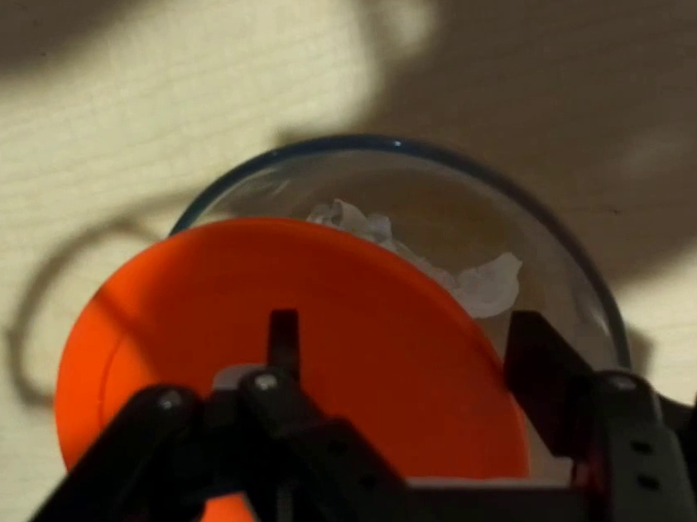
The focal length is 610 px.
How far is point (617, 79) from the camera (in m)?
0.20
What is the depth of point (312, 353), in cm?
15.9
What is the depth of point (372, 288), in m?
0.15
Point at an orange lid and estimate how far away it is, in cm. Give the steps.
Position in the image: (401, 369)
Edges: (68, 340), (494, 351)
Span in pixels = √((494 - 68)² + (351 - 340)²) = 426 px
True span ≈ 11.9 cm
Depth = focal length × true span / span in pixels = 610 × 11.9 / 426 = 17.0 cm
